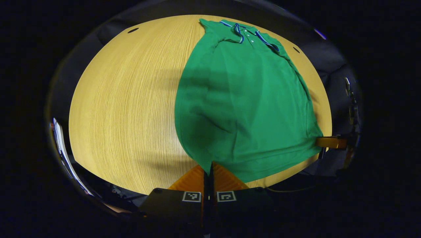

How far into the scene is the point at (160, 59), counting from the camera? 17.1 cm
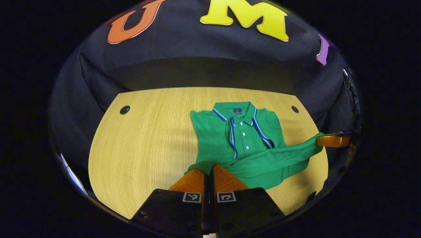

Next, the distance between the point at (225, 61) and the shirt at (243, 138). 31.0 cm
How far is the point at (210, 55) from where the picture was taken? 30.3 cm
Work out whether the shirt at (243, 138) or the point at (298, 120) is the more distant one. the point at (298, 120)
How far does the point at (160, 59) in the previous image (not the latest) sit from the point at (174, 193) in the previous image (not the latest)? 25.6 cm
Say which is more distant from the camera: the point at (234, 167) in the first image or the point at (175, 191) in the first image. the point at (234, 167) in the first image
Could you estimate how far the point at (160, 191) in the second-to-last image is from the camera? 6.6 cm
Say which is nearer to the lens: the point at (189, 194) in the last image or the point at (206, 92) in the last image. the point at (189, 194) in the last image
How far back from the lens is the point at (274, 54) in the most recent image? 26.6 cm
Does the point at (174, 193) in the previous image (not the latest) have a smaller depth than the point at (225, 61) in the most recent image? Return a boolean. true
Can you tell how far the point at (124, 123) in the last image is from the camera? 31.4 cm
